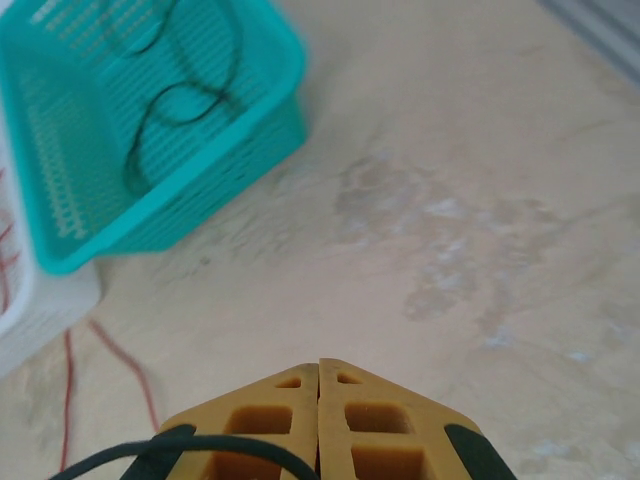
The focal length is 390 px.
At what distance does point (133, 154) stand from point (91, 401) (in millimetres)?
262

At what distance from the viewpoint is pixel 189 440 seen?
0.058 meters

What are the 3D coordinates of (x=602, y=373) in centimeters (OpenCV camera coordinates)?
(17.7, 8.5, 24.3)

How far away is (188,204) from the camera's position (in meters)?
0.325

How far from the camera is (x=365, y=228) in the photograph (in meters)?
0.325

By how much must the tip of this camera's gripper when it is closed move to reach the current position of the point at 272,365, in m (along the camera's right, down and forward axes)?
(-0.038, 0.071, 0.230)

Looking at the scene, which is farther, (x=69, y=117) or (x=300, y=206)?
(x=69, y=117)

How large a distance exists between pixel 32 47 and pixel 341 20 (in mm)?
359

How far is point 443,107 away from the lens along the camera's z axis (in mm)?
327

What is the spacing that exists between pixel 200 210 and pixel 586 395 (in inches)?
12.50

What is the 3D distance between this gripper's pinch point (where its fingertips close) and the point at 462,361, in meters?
0.212

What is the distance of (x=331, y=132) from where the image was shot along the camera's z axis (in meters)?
0.360

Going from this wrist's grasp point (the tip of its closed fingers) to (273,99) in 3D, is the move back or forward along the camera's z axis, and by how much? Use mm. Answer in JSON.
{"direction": "forward", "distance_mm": 165}

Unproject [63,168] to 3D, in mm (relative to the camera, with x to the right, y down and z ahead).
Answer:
(-245, -67, 377)

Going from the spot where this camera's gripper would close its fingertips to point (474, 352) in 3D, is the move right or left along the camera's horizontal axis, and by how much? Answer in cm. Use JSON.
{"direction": "right", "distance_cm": 10.8}

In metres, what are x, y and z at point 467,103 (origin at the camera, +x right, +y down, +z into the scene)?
(0.122, -0.109, 0.320)

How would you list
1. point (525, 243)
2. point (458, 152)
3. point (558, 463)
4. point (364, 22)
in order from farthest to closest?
point (364, 22) → point (458, 152) → point (525, 243) → point (558, 463)

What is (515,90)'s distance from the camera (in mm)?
308

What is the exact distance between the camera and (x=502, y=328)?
270mm

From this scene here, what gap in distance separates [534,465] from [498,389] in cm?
4.7

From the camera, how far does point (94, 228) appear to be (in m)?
0.356

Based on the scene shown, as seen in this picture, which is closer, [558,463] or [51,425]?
[558,463]

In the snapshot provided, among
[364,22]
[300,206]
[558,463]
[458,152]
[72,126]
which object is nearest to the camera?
[558,463]

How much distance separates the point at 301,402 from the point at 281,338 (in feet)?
0.864

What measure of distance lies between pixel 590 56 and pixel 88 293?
48.2 centimetres

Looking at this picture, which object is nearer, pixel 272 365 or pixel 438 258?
pixel 438 258

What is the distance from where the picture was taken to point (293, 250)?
1.127 feet
